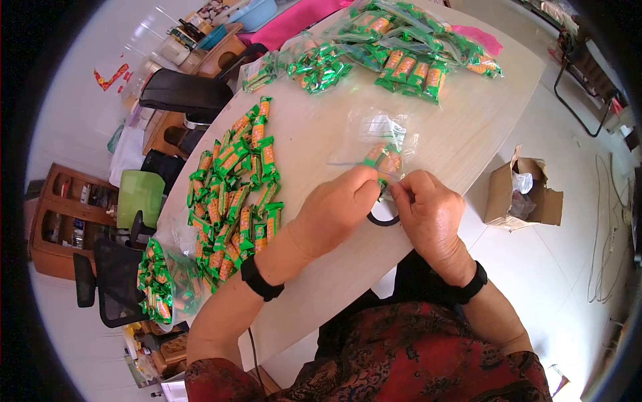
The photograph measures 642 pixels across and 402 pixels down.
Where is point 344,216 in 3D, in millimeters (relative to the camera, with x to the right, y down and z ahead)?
(8, 3, 207)

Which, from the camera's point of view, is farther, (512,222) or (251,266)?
(512,222)

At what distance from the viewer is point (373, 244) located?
28.5cm

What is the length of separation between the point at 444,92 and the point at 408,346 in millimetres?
400

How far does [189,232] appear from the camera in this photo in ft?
1.267

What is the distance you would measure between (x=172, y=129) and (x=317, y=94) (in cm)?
104.0

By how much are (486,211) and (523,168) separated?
12.12 inches

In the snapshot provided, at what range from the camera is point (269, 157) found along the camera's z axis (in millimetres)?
352

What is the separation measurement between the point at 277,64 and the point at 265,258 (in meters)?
0.463

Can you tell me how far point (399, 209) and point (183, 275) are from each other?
0.463 metres

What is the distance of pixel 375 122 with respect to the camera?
0.270m

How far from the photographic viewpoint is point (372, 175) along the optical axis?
22.1cm

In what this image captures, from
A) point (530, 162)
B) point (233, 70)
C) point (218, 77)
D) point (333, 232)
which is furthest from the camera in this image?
point (233, 70)

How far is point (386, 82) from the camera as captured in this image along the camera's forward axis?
0.282 metres

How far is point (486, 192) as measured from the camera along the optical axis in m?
0.809

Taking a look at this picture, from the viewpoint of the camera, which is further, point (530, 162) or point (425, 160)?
point (530, 162)

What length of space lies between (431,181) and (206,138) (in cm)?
58.0

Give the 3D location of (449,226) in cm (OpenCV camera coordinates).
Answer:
(13.0, 1.5, 21.0)

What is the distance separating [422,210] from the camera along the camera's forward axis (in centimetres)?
20.7

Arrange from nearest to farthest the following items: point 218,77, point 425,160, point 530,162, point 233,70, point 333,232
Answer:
1. point 333,232
2. point 425,160
3. point 530,162
4. point 218,77
5. point 233,70

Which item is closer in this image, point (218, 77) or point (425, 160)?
point (425, 160)

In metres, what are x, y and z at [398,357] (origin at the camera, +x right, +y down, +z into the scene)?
(0.083, 0.191, 0.213)

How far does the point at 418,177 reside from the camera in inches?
8.33
